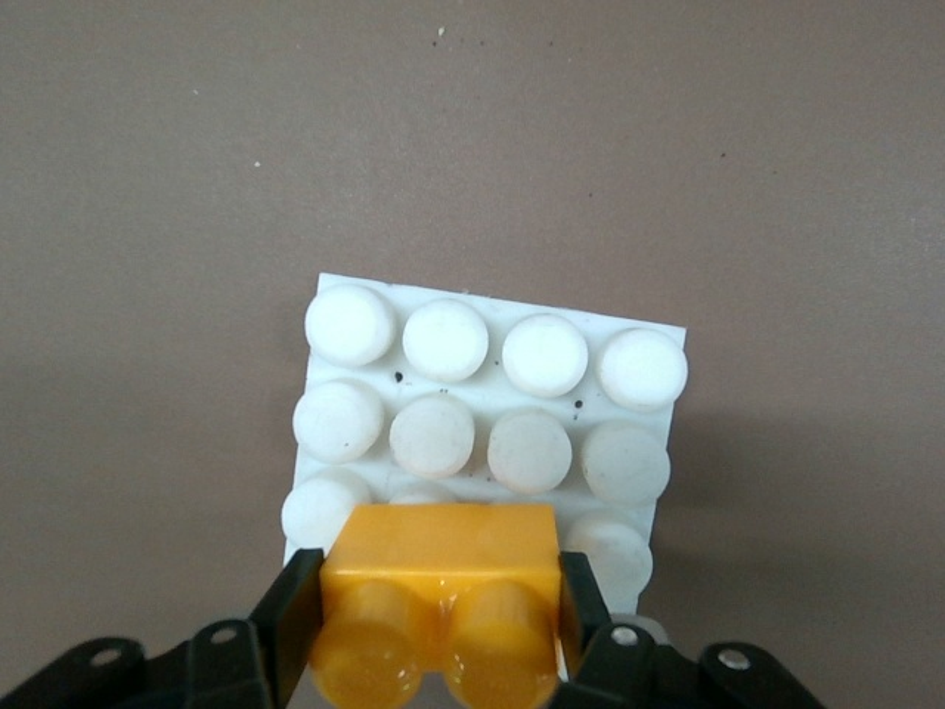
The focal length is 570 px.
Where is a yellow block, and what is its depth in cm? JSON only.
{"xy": [448, 590], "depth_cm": 13.8}
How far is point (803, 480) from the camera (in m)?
0.201
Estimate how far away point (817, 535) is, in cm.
20.3
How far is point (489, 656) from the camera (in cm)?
12.5
